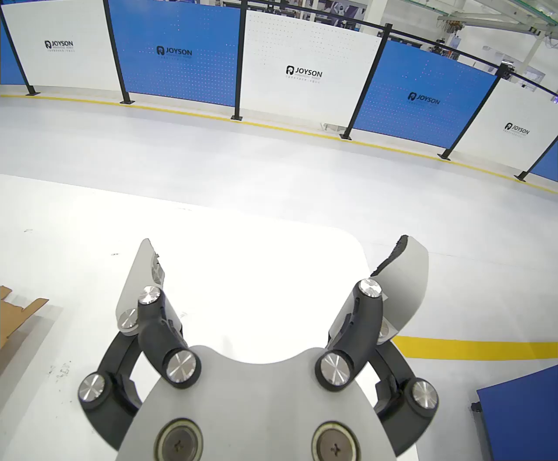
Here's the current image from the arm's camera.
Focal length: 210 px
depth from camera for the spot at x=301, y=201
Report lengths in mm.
1564 mm.
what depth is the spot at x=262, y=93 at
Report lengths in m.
2.28 m.
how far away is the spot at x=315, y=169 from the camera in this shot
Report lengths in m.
1.90 m.
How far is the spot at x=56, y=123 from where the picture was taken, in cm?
194 cm.
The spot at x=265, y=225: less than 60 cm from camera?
Yes.
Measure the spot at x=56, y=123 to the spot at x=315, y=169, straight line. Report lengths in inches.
100 in.
